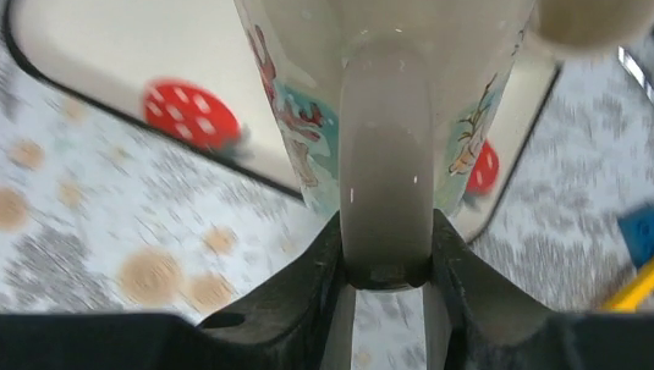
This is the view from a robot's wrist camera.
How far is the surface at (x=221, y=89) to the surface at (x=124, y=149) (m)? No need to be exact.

around 0.08 m

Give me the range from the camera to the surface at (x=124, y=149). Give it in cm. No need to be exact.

around 38 cm

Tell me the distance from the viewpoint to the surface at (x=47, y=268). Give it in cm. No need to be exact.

around 39 cm

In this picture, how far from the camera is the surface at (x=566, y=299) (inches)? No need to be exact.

around 16 in

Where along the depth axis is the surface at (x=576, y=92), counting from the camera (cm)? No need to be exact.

around 38 cm

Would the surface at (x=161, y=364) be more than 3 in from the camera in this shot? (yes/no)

no

